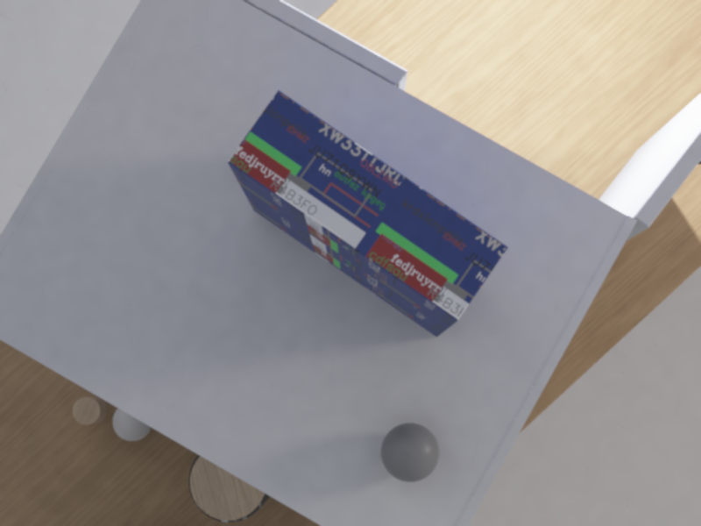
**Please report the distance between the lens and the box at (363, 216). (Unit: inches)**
33.1

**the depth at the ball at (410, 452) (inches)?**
39.5

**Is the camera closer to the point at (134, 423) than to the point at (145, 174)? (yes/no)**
No.

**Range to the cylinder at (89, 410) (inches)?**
63.2

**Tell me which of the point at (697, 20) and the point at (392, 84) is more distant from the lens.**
point at (697, 20)

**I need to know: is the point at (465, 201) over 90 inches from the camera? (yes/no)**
No.

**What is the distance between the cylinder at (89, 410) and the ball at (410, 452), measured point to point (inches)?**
27.2

